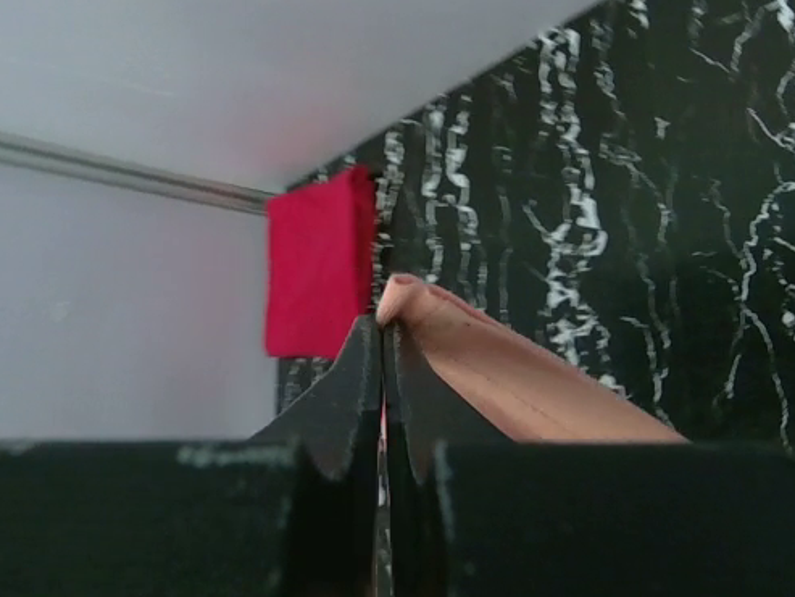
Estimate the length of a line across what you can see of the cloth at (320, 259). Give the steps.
Physical span ≈ 21.5 cm
Opposite edges: (318, 355), (322, 183)
Span in pixels = √((322 − 318)² + (355 − 183)²) = 172 px
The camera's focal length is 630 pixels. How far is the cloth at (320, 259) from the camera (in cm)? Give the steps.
Distance from the camera = focal length × physical span / span in pixels = 630 × 21.5 / 172 = 78.8 cm
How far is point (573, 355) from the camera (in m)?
0.492
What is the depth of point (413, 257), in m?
0.675
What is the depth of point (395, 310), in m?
0.142
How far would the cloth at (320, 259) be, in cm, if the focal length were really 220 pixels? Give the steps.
Distance from the camera = focal length × physical span / span in pixels = 220 × 21.5 / 172 = 27.5 cm
